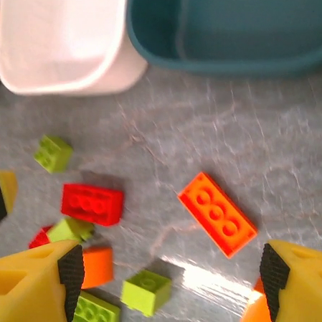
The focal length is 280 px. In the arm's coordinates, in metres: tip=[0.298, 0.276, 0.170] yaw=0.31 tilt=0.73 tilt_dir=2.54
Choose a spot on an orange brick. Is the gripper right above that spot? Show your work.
Orange brick: at (218, 214)
Going straight down, the gripper lands at: (261, 208)
Error right in the picture: about -0.033 m
Error up in the picture: about -0.005 m
Picture right, in the arm's axes = (cos(yaw), sin(yaw)) = (cos(0.31), sin(0.31)) = (0.952, 0.305)
Picture up, in the arm's axes = (-sin(yaw), cos(yaw)) = (-0.305, 0.952)
Move = error right * picture right + error up * picture up = -0.033 * (0.952, 0.305) + (-0.005) * (-0.305, 0.952) = (-0.030, -0.015) m
Goal = tip + move = (0.298, 0.276) + (-0.030, -0.015) = (0.268, 0.261) m
Distance to move = sqrt((-0.030)^2 + (-0.015)^2) = 0.034 m
Lined up (within 0.02 m)? 0.034 >= 0.02, so no
